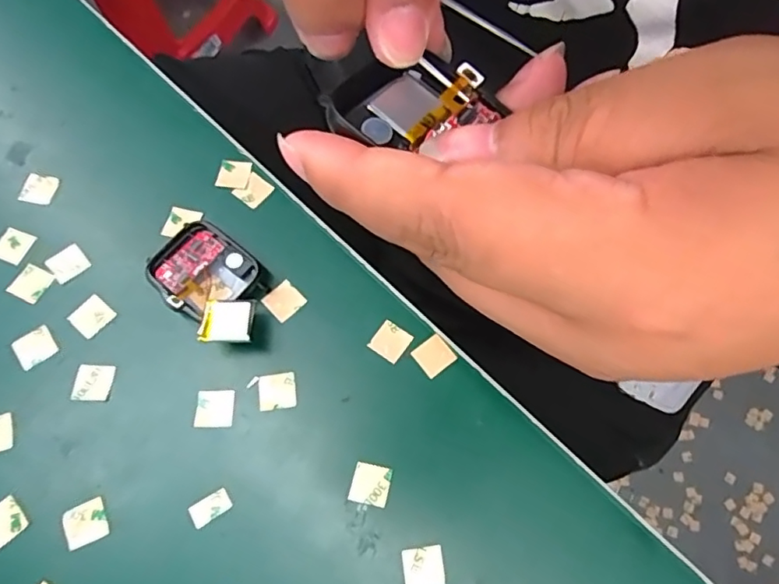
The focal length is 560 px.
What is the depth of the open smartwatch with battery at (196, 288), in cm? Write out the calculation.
Edge pixels: (162, 246), (251, 339)
True size ≈ 5.7 cm
Size in pixels = √((251 - 162)² + (339 - 246)²) = 129 px
Distance from the camera = focal length × true size / size in pixels = 560 × 5.7 / 129 = 24.7 cm
